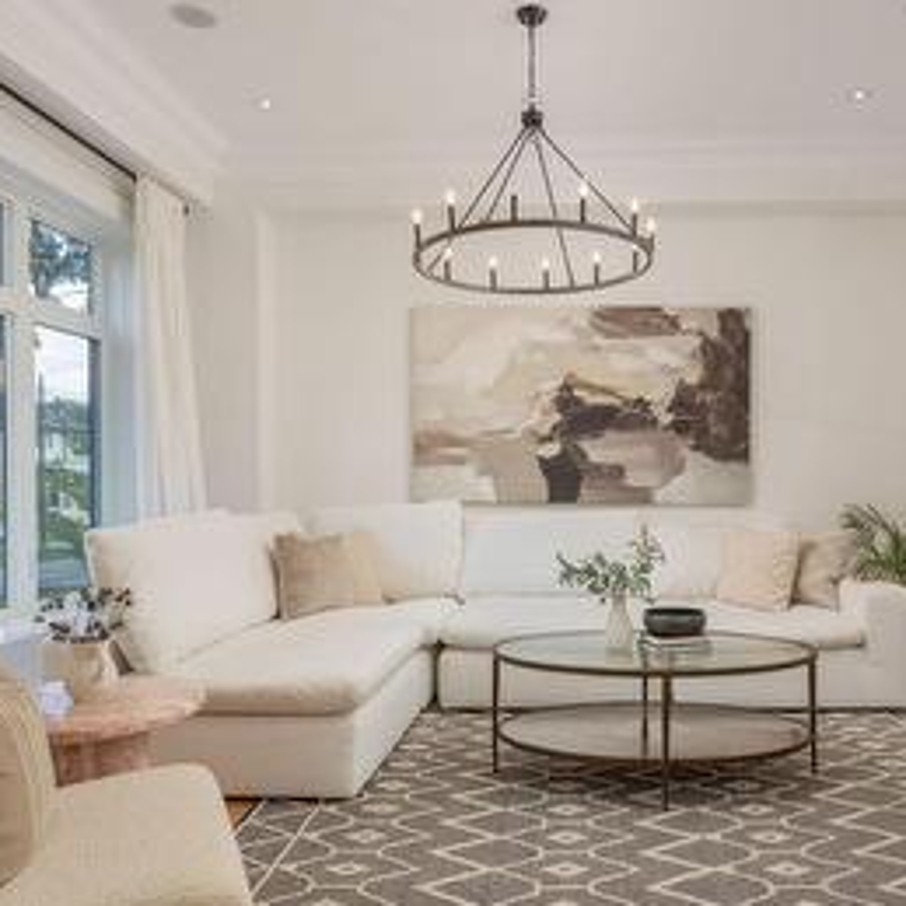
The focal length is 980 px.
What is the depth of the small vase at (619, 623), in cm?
379.1
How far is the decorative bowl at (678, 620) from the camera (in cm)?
386.3
